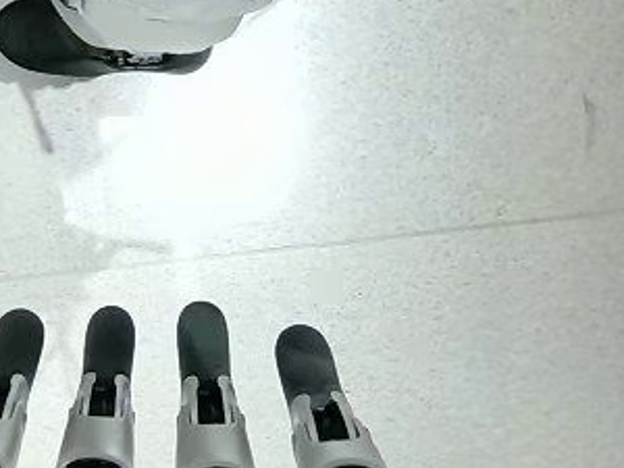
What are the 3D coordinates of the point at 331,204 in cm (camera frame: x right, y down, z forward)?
(1.6, -2.7, 61.0)

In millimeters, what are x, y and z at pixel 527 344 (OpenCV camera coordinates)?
(186, 100, 697)

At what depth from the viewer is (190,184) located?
570 millimetres

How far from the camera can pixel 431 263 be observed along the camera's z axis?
650mm

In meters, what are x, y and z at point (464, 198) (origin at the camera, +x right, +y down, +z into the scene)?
(0.127, -0.033, 0.640)

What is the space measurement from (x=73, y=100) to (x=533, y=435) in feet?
1.768

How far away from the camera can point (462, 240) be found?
2.137ft

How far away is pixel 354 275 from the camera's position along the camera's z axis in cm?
63.4

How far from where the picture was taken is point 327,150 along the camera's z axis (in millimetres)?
595

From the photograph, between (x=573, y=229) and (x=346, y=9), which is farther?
(x=573, y=229)

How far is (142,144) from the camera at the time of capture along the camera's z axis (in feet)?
1.800

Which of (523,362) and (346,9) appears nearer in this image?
(346,9)

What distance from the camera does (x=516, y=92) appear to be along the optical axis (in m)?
0.625

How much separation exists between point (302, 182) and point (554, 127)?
21.6 centimetres

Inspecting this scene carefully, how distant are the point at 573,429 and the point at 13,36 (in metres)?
0.633

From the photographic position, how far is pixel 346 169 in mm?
604

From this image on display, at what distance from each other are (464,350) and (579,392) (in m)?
0.118

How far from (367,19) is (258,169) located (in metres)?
0.151

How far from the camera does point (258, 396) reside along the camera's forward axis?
64.5cm

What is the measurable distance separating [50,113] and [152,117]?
89 mm
